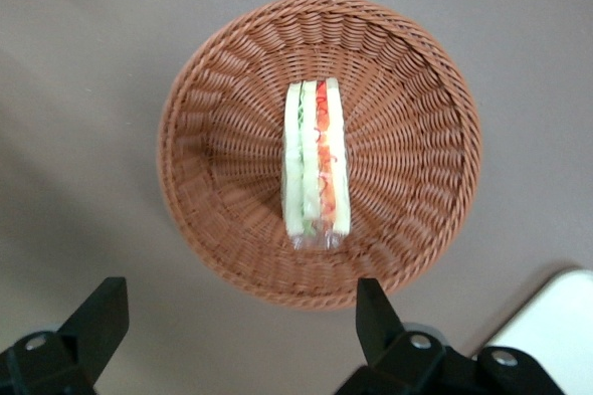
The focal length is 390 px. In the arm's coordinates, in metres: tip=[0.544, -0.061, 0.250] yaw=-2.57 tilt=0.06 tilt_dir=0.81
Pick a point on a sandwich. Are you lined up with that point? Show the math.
Sandwich: at (319, 163)
Going straight down, the gripper lands at: (273, 167)
Gap right in the image ≈ 0.040 m
Gap up in the image ≈ 0.020 m
Image right, in the arm's axes = (cos(yaw), sin(yaw)) = (cos(-2.57), sin(-2.57)) = (-0.841, -0.541)
Image up, in the arm's axes = (-sin(yaw), cos(yaw)) = (0.541, -0.841)
Move = gap right × image right + gap up × image up = 0.040 × (-0.841, -0.541) + 0.020 × (0.541, -0.841) = (-0.023, -0.038) m
Goal = tip + move = (0.544, -0.061) + (-0.023, -0.038) = (0.521, -0.099) m
Length of the move = √((-0.023)² + (-0.038)²) = 0.044 m
Lined up (within 0.02 m)? 0.044 ≥ 0.02, so no
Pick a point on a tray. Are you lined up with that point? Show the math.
Tray: at (564, 325)
Going straight down, the gripper lands at: (273, 167)
Gap right in the image ≈ 0.319 m
Gap up in the image ≈ -0.182 m
Image right, in the arm's axes = (cos(yaw), sin(yaw)) = (cos(-2.57), sin(-2.57)) = (-0.841, -0.541)
Image up, in the arm's axes = (-sin(yaw), cos(yaw)) = (0.541, -0.841)
Move = gap right × image right + gap up × image up = 0.319 × (-0.841, -0.541) + (-0.182) × (0.541, -0.841) = (-0.367, -0.020) m
Goal = tip + move = (0.544, -0.061) + (-0.367, -0.020) = (0.177, -0.081) m
Length of the move = √((-0.367)² + (-0.020)²) = 0.368 m
Lined up (within 0.02 m)? 0.368 ≥ 0.02, so no
